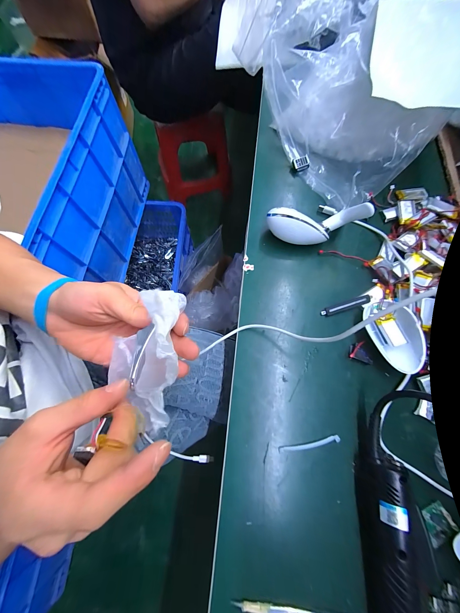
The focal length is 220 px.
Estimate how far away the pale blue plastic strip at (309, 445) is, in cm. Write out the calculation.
Opposite edges: (279, 451), (340, 438)
True span ~ 6.7 cm
Apparent span = sqrt((340 - 279)**2 + (451 - 438)**2) = 62 px
Distance from the camera = focal length * true span / apparent span = 220 * 6.7 / 62 = 23.8 cm
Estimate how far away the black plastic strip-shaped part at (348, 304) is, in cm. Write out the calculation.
Opposite edges: (320, 315), (370, 298)
True span ~ 6.7 cm
Apparent span = sqrt((370 - 320)**2 + (315 - 298)**2) = 53 px
Distance from the camera = focal length * true span / apparent span = 220 * 6.7 / 53 = 27.8 cm
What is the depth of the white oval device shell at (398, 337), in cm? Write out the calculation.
Opposite edges: (374, 303), (417, 373)
True span ~ 9.5 cm
Apparent span = sqrt((417 - 374)**2 + (373 - 303)**2) = 82 px
Distance from the camera = focal length * true span / apparent span = 220 * 9.5 / 82 = 25.5 cm
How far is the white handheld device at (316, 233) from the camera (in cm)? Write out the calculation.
Opposite edges: (266, 220), (373, 214)
True span ~ 13.8 cm
Apparent span = sqrt((373 - 266)**2 + (220 - 214)**2) = 107 px
Distance from the camera = focal length * true span / apparent span = 220 * 13.8 / 107 = 28.4 cm
